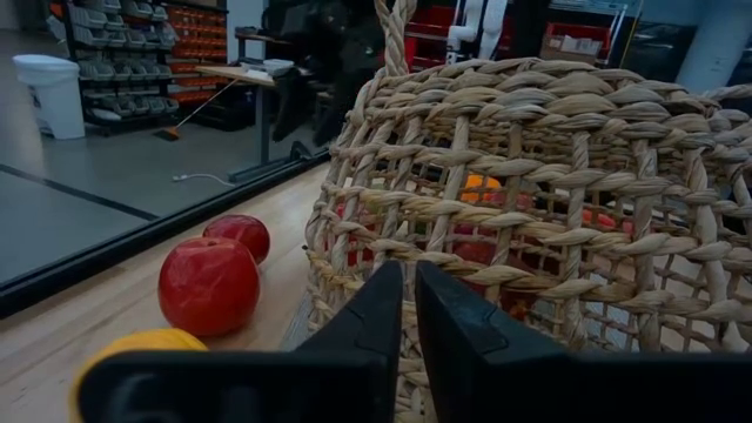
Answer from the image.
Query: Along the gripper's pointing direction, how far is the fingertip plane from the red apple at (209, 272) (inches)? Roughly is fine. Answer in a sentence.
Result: In the gripper's forward direction, the gap from the tips to the red apple at (209, 272) measures 6 in.
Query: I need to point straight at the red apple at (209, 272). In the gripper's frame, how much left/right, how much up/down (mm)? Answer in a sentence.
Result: To line the gripper up with the red apple at (209, 272) in its own frame, it should move 138 mm left and 83 mm down.
